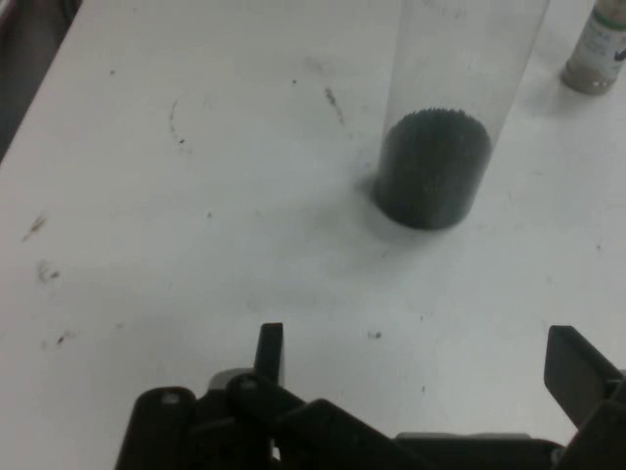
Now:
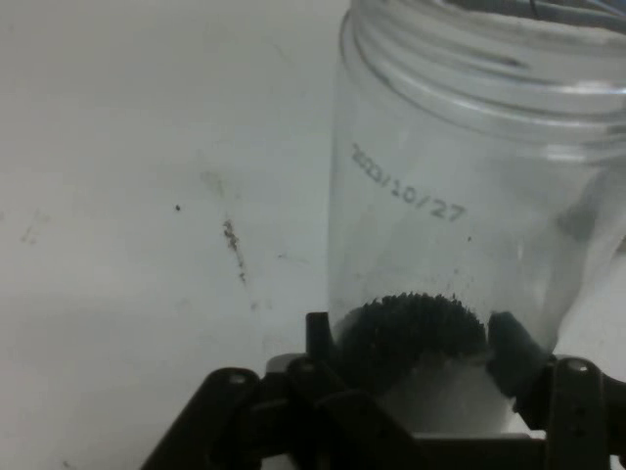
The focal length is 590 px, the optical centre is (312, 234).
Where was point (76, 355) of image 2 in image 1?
[251, 163]
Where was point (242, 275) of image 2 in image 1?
[341, 120]
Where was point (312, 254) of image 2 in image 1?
[384, 105]
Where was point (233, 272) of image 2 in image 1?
[335, 118]
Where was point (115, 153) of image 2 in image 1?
[246, 49]
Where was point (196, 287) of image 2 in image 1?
[313, 127]
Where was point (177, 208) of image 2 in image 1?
[293, 81]
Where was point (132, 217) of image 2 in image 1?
[266, 89]
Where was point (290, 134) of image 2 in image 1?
[362, 30]
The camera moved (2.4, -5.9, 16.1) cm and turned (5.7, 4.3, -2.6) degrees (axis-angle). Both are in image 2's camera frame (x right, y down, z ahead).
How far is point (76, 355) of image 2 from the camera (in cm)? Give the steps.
Match in image 1: (251, 163)
Lens distortion: small
With the camera's turn undone = (251, 163) rotated by (-5.7, -4.3, 2.6) degrees = (208, 218)
Parallax in y = 218 - 355 = -137 px
Pixels from centre = 218 - 234 = -16 px
Depth = (focal length * move down - pixels from centre * move ahead) / parallax = (590 * (-5.9) - (-16) * 16.1) / (-137) = (-3481 - (-257.6)) / (-137) = -3223.4 / (-137) = 23.5 cm
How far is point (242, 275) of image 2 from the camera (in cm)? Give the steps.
Match in image 1: (341, 120)
Lens distortion: small
With the camera's turn undone = (341, 120) rotated by (-5.7, -4.3, 2.6) degrees = (300, 180)
Parallax in y = 180 - 275 = -95 px
Pixels from centre = 180 - 234 = -54 px
Depth = (focal length * move down - pixels from centre * move ahead) / parallax = (590 * (-5.9) - (-54) * 16.1) / (-95) = (-3481 - (-869.4)) / (-95) = -2611.6 / (-95) = 27.5 cm
